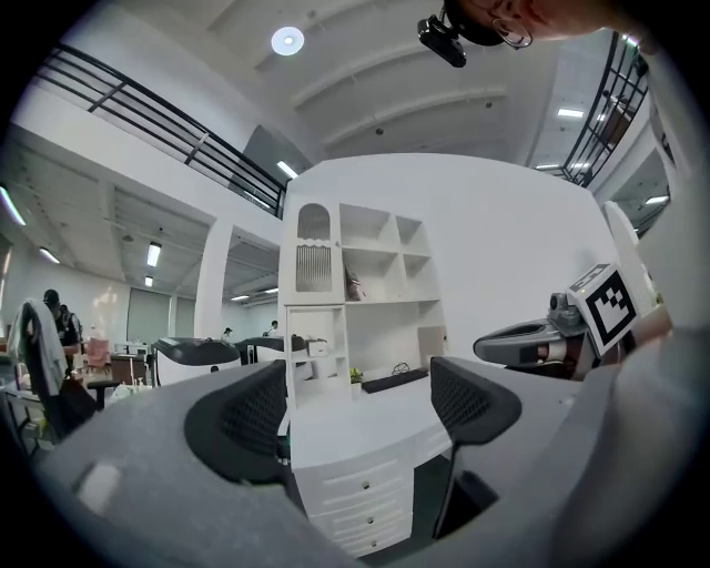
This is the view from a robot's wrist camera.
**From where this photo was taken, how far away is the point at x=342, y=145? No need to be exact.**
Approx. 3707 mm

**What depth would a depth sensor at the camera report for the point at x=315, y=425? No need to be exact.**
Approx. 518 mm

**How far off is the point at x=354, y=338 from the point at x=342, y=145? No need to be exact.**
Approx. 4696 mm

